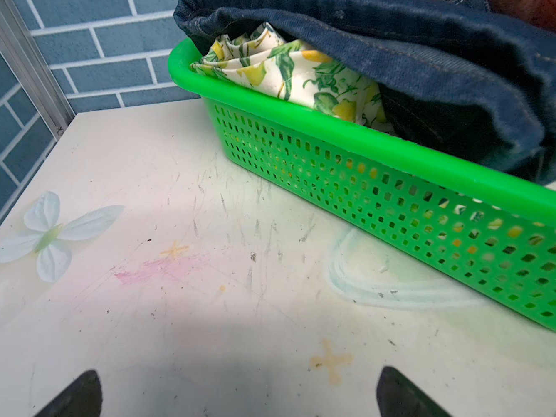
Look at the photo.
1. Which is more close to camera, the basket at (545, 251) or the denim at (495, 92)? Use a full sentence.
Of the basket at (545, 251) and the denim at (495, 92), nearest the camera position is the denim.
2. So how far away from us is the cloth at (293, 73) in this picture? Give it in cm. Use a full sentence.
The cloth at (293, 73) has a depth from the camera of 15.3 cm.
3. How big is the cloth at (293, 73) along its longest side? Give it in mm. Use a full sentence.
In the real world, the longest dimension of the cloth at (293, 73) is about 111 mm.
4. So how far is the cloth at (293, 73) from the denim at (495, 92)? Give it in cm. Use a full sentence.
Going straight from the cloth at (293, 73) to the denim at (495, 92) covers 8.7 cm.
